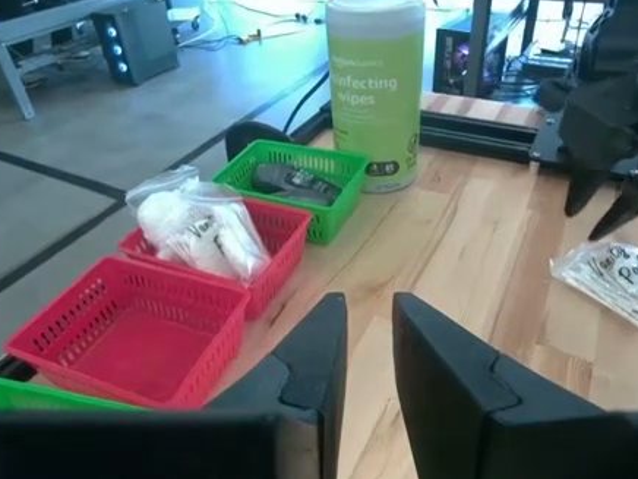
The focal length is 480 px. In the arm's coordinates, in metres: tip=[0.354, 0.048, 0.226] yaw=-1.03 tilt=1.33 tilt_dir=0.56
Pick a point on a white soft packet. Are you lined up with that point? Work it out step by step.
White soft packet: at (632, 280)
Spot straight below the gripper: below the picture
Offset right in the picture ≈ 0.241 m
Offset up in the picture ≈ 0.237 m
Picture right, in the arm's axes = (cos(yaw), sin(yaw)) = (cos(-1.03), sin(-1.03)) = (0.515, -0.857)
Picture up, in the arm's axes = (-sin(yaw), cos(yaw)) = (0.857, 0.515)
Move = offset right × picture right + offset up × picture up = 0.241 × (0.515, -0.857) + 0.237 × (0.857, 0.515) = (0.327, -0.084) m
New position = tip + move = (0.354, 0.048) + (0.327, -0.084) = (0.681, -0.036) m
Length of the move = √(0.327² + (-0.084)²) = 0.338 m
Lined up (within 0.02 m)? 0.338 ≥ 0.02, so no
